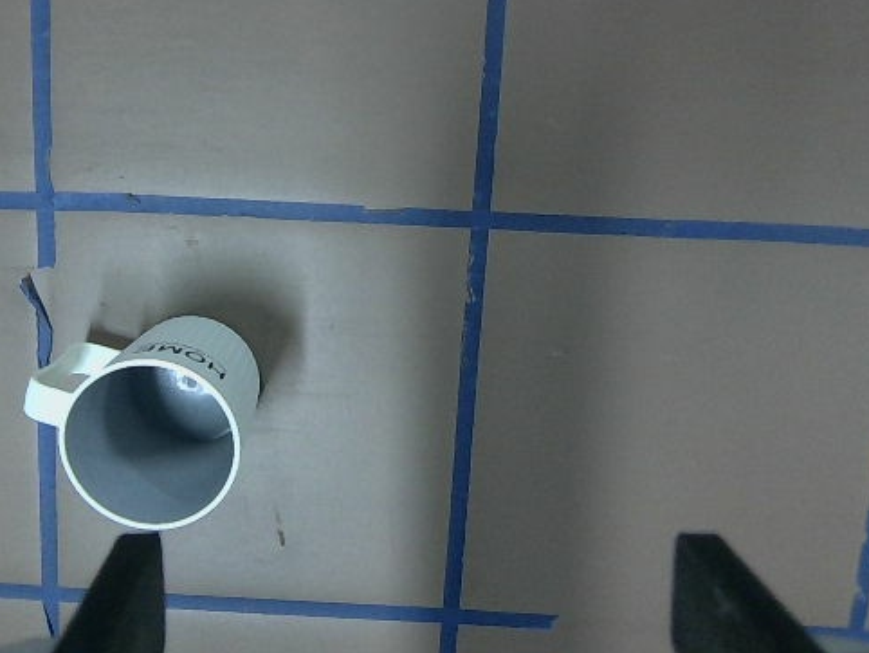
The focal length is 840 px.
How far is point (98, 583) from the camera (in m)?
0.126
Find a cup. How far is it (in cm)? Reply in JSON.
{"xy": [152, 413], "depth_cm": 47.8}
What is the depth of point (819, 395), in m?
0.470
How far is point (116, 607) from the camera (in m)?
0.120
